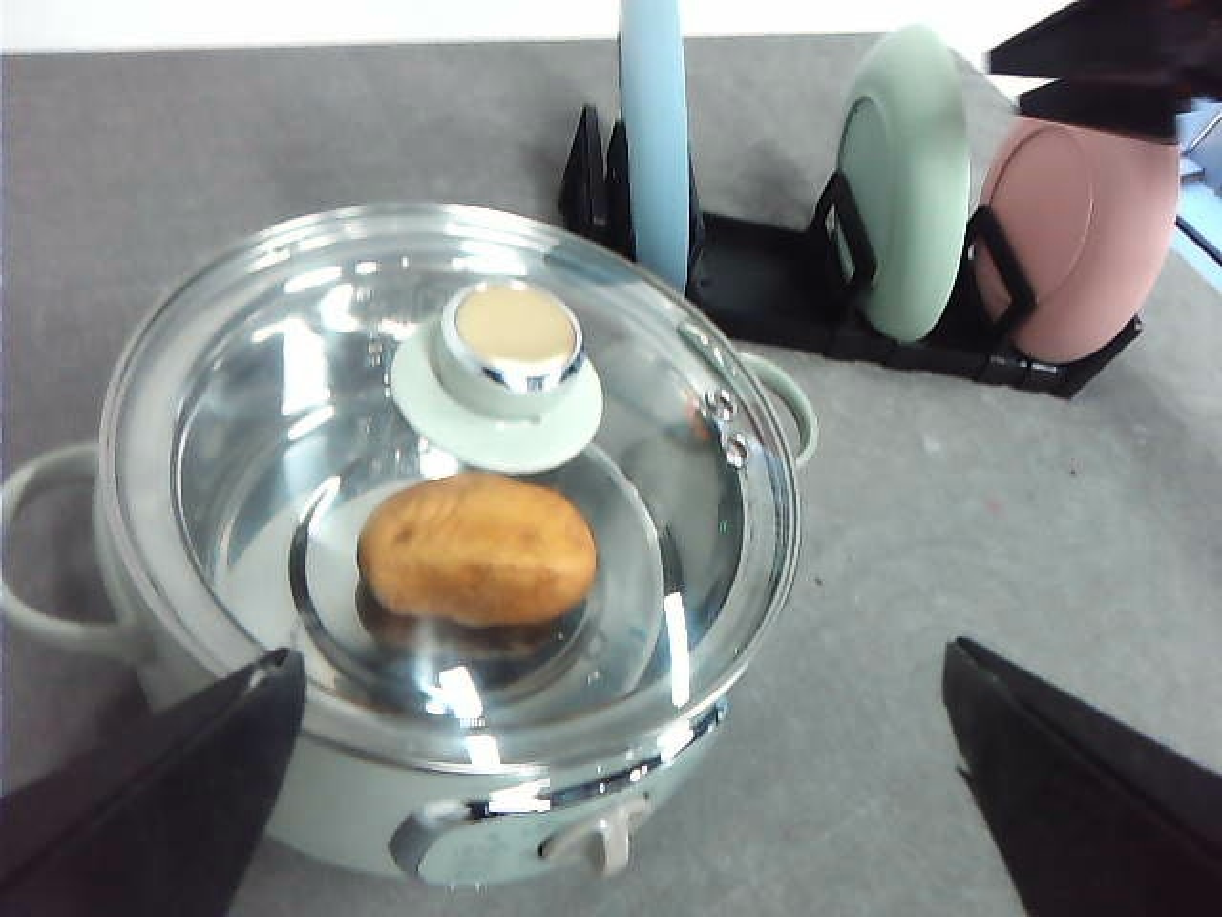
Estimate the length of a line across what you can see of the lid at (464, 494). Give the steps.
Actual span: about 23.6 cm
Endpoints: (164, 306), (742, 668)
Span in the image = sqrt((742 - 164)^2 + (668 - 306)^2) = 682 px
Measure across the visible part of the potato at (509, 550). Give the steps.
Actual span: about 9.3 cm
Endpoints: (358, 550), (594, 550)
Span in the image = 594 - 358 = 236 px
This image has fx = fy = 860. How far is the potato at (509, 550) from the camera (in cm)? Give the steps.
Depth = focal length * actual span / span in the image = 860 * 9.3 / 236 = 33.9 cm
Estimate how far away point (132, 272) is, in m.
0.49
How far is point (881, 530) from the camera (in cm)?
53.9
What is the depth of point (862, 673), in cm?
47.1
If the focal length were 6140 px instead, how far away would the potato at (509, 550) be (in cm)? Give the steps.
Depth = focal length * actual span / span in the image = 6140 * 9.3 / 236 = 242.0 cm
